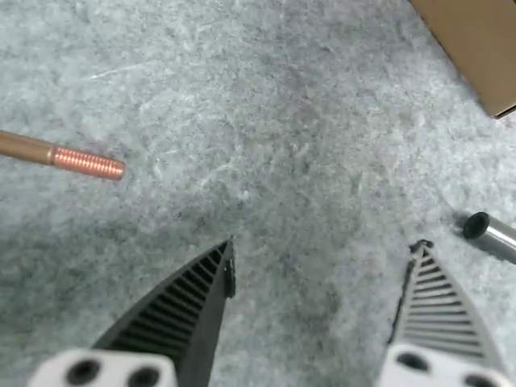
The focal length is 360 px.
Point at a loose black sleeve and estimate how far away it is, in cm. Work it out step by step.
Pixel: (493, 234)
Edge pixels: (485, 251), (501, 222)
Span in the image = √((501 - 485)² + (251 - 222)²) = 33 px
Physical span ≈ 1.9 cm
Depth = focal length × physical span / span in the image = 360 × 1.9 / 33 = 20.7 cm
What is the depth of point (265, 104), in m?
0.201
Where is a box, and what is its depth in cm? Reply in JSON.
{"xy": [476, 39], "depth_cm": 23.4}
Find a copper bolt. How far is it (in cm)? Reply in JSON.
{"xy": [64, 156], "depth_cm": 15.6}
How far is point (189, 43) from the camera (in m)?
0.198
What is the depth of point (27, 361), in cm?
13.9
